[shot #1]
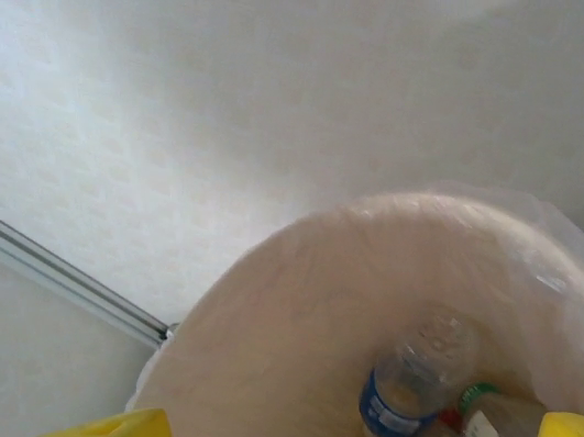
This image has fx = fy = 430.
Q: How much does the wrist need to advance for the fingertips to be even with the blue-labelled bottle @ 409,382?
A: 23.0 cm
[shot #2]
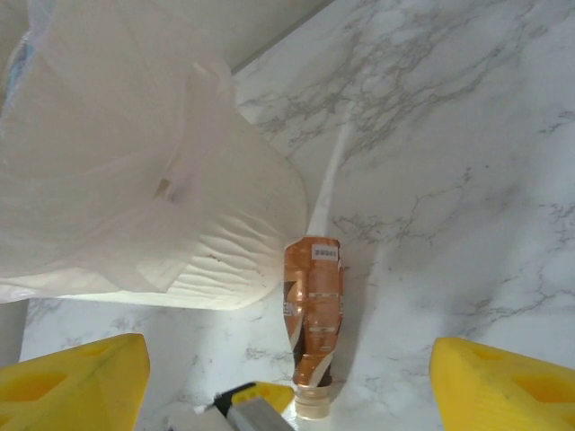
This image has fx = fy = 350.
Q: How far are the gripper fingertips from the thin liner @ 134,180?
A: 13.8 cm
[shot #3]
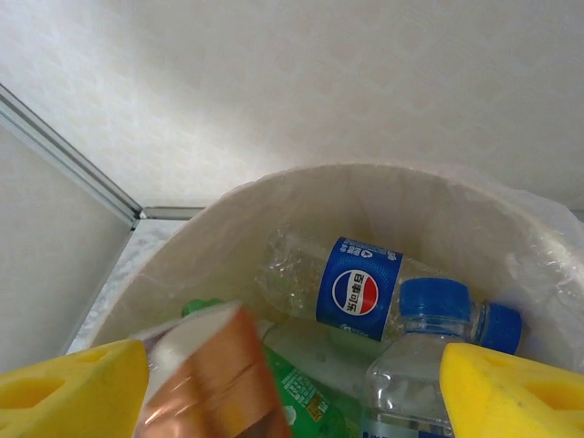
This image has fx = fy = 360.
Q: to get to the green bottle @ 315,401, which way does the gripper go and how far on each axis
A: right: 1.1 cm, then down: 9.3 cm, then forward: 6.2 cm
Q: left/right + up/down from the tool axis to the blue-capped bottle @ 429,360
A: right: 5.8 cm, then down: 4.7 cm
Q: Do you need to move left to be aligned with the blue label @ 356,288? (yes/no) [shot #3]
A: no
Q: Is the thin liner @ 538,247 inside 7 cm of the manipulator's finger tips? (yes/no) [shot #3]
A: no
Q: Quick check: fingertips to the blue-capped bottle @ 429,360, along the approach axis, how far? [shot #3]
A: 4.6 cm
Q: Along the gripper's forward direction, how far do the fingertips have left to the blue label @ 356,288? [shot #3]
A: 10.5 cm
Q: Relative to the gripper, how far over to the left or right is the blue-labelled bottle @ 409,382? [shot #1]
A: right: 4.7 cm
